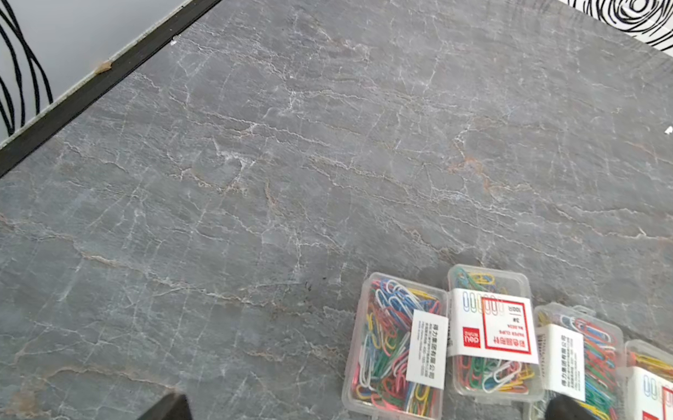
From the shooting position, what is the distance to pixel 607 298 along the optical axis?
25.2 cm

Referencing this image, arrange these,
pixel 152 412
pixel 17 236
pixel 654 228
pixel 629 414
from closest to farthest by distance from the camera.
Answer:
pixel 152 412 → pixel 629 414 → pixel 17 236 → pixel 654 228

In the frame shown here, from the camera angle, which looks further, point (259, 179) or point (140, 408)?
point (259, 179)

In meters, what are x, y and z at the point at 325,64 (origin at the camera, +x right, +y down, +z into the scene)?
(-0.009, -0.120, 0.322)

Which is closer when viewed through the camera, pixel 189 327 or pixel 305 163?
pixel 189 327

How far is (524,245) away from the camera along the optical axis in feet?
0.866

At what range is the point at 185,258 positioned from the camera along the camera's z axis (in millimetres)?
235

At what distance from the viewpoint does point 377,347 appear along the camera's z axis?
202 mm

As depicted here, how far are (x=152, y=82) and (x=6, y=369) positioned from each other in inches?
7.47

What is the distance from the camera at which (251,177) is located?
0.265 metres

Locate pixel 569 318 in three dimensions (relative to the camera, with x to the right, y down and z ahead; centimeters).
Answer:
(14.4, 6.2, 21.6)

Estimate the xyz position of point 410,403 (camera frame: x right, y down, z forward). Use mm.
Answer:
(39, 94, 191)

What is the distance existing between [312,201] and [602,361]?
204mm

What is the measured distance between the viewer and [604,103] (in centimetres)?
34.5

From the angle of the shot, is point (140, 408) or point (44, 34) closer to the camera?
point (140, 408)

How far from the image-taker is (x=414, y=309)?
209mm

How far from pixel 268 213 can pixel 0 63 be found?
0.222 m

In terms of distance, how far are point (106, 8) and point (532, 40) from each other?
1.355ft

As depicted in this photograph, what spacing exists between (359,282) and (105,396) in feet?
0.472

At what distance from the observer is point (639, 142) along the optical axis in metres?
0.327

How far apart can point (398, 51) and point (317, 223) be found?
188 mm

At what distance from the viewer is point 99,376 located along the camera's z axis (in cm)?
20.4

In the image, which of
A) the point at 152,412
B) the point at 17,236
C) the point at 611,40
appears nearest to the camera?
the point at 152,412
